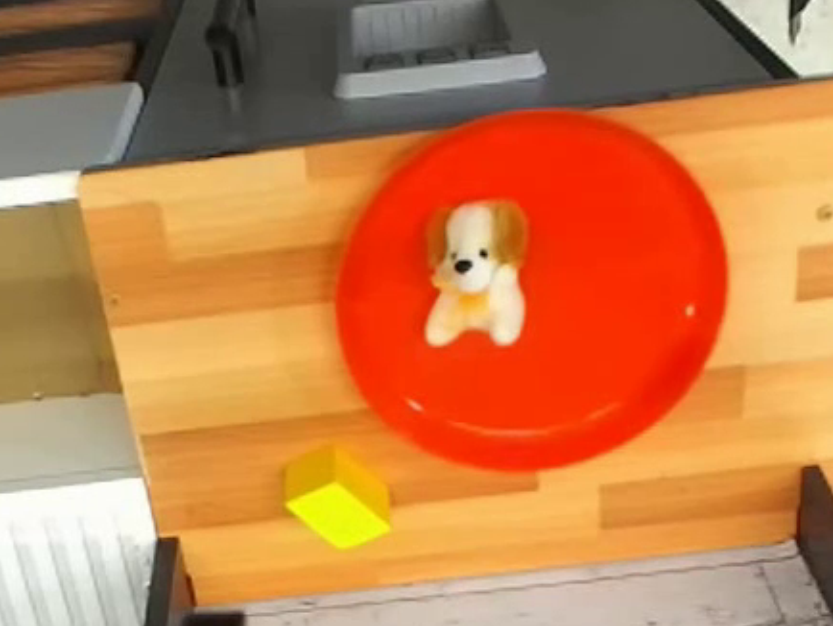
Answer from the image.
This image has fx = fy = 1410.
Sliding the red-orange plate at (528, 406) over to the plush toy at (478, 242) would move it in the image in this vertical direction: up.
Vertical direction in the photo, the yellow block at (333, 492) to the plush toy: up.
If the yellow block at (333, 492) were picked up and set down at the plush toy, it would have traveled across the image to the right.
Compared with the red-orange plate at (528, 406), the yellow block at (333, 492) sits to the left in the photo.
